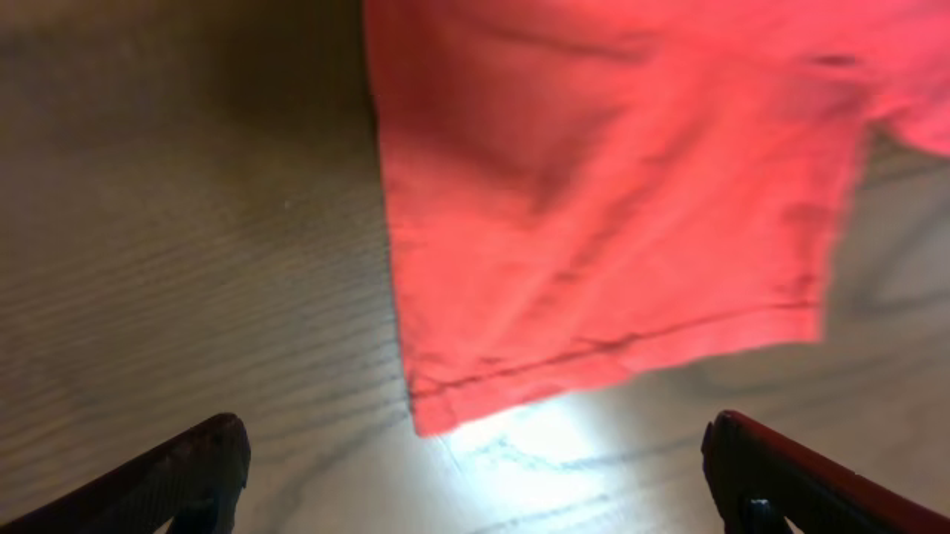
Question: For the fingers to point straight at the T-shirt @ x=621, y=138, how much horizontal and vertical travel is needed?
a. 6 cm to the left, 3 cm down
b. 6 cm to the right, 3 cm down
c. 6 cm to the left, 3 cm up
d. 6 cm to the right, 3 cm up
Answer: d

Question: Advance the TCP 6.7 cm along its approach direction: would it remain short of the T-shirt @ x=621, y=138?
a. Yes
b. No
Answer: a

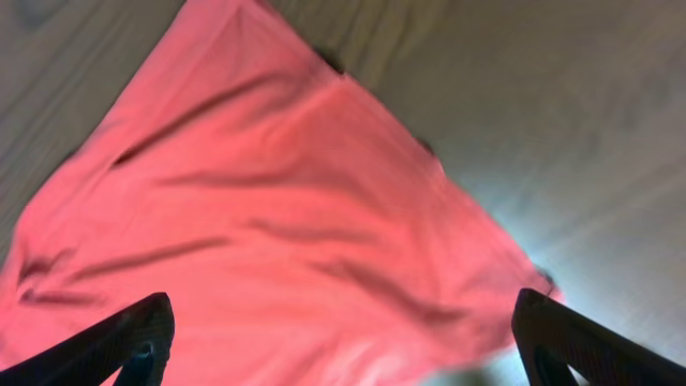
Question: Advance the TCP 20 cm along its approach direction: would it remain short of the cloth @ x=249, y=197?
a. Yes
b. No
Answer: a

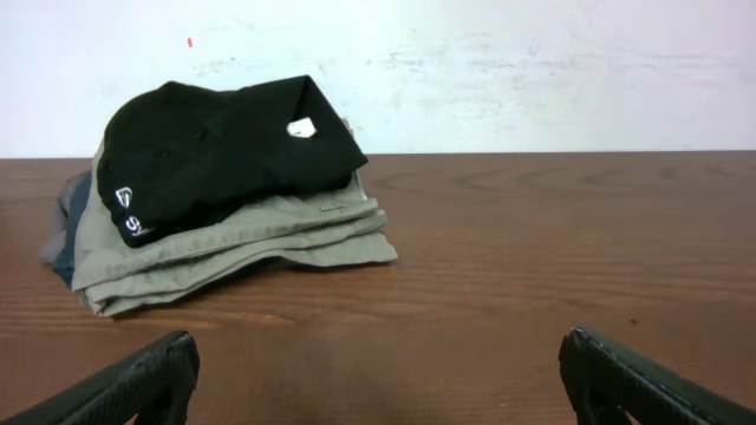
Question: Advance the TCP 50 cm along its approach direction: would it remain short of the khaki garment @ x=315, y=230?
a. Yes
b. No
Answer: b

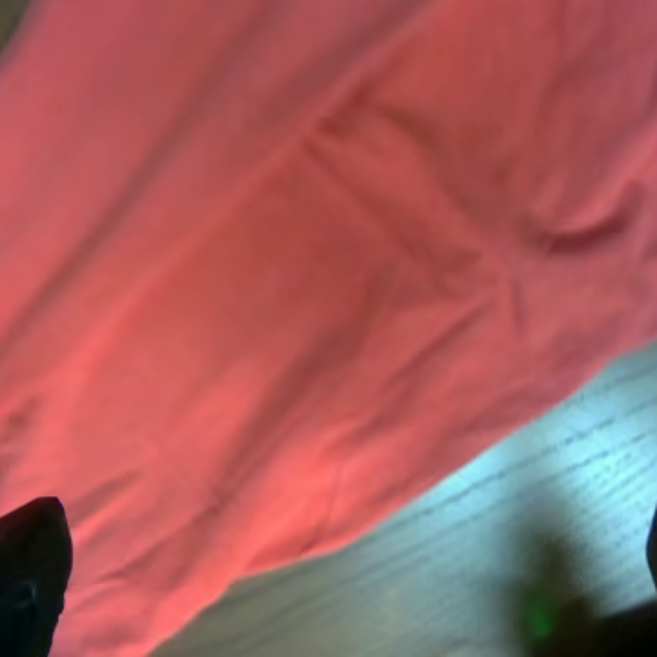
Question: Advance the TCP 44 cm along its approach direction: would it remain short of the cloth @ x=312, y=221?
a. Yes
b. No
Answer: b

